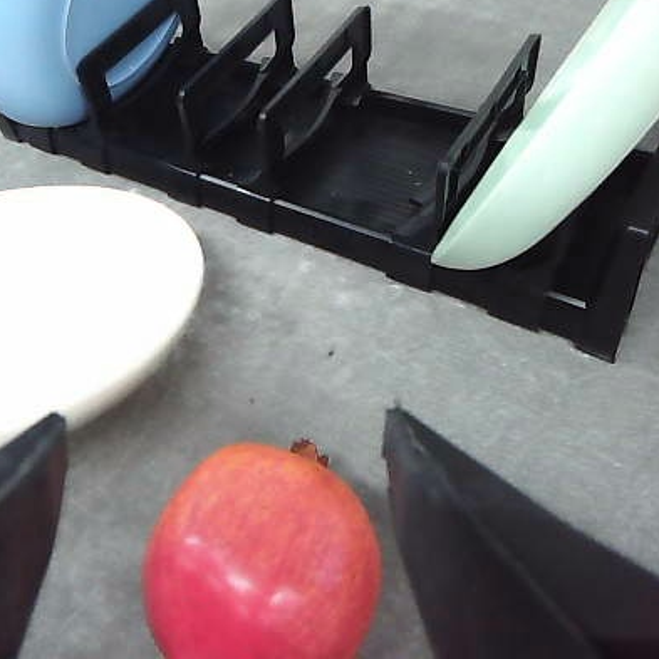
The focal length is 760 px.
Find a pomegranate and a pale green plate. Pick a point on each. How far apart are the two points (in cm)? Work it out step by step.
Pomegranate: pixel (264, 555), depth ~ 22.5 cm
Pale green plate: pixel (611, 108), depth ~ 22.4 cm
Gap across the image ~ 16.7 cm
Depth gap = 22.5 - 22.4 = 0.1 cm
Distance = sqrt(gap across the image**2 + depth gap**2) = sqrt(16.7**2 + 0.1**2) = 16.7 cm
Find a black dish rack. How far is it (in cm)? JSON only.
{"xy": [342, 148], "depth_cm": 43.9}
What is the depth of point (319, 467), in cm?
25.6
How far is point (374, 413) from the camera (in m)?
0.329
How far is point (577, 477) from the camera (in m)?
0.293
